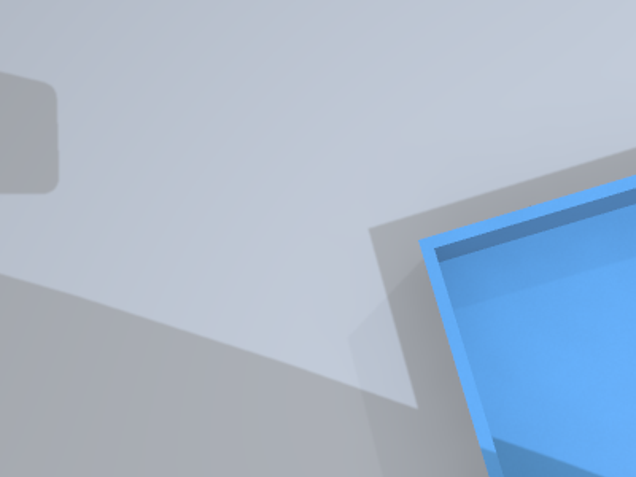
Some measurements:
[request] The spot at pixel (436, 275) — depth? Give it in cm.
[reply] 16.4 centimetres
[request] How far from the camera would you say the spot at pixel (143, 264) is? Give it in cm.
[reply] 21.1 centimetres
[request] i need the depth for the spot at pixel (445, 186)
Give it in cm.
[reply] 19.3 centimetres
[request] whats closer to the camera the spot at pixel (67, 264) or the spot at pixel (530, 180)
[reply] the spot at pixel (530, 180)
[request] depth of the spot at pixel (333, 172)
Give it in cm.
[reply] 20.3 centimetres
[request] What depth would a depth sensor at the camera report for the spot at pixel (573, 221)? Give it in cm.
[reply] 17.7 centimetres
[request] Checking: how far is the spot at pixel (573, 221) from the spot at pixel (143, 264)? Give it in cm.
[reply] 13.5 centimetres
